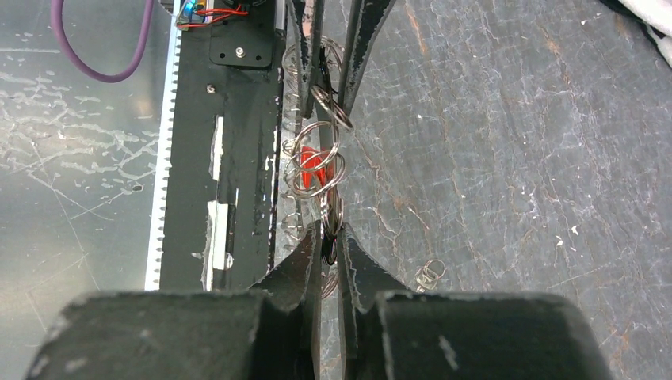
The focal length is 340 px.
Estimate the distance between the camera and the spot at column 406, row 52.
Approximately 409 mm.
Estimate the distance between the camera and the spot at column 230, row 191.
Approximately 372 mm.
Estimate the distance between the camera and the spot at column 651, row 231.
Approximately 409 mm.
